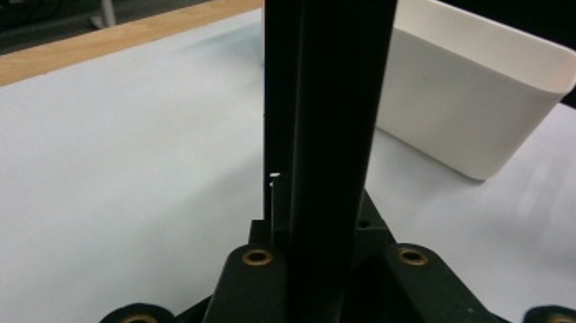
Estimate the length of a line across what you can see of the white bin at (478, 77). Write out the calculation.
True size ≈ 13.6 cm
Opposite edges: (444, 162), (495, 22)
Apparent size = √((495 - 444)² + (162 - 22)²) = 149 px
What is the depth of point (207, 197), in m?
0.264
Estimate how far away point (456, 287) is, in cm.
6.6
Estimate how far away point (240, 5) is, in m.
0.556
